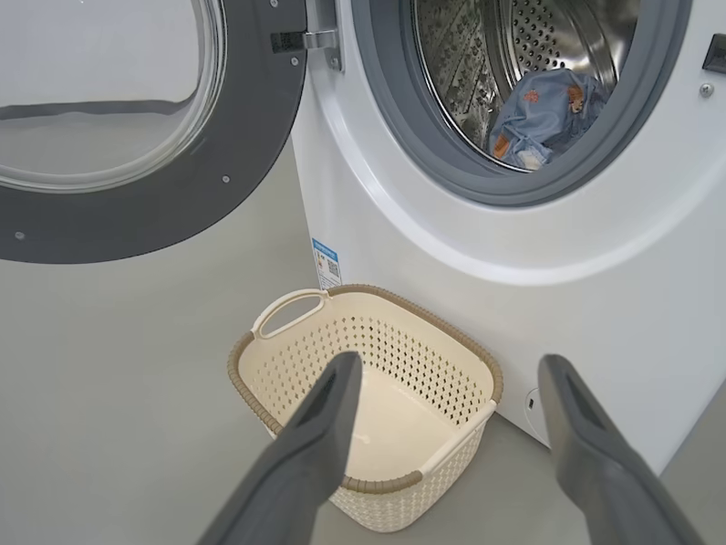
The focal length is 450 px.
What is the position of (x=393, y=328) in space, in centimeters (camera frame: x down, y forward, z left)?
(7.5, 59.5, -4.1)

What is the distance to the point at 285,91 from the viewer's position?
51.0 cm

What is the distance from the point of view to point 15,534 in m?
0.492

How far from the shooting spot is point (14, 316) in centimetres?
81.9

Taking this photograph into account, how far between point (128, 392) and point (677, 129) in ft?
2.305

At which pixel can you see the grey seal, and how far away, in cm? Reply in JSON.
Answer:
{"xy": [392, 74], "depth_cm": 48.8}

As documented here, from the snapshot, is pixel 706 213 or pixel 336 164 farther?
pixel 336 164

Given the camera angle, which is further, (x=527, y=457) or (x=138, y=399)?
(x=138, y=399)

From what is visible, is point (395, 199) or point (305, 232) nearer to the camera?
point (395, 199)

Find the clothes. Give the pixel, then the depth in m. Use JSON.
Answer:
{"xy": [541, 115], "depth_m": 0.491}

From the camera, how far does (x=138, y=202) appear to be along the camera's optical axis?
0.513 m

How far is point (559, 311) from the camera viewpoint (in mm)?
394

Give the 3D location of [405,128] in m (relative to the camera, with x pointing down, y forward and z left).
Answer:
(-0.153, 0.481, -0.046)

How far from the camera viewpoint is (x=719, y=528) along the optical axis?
1.296ft

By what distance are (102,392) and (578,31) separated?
78.7 centimetres

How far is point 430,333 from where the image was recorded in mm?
545

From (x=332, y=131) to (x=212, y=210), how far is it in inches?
6.65

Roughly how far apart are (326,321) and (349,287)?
0.184ft

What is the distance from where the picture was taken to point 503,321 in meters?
0.461
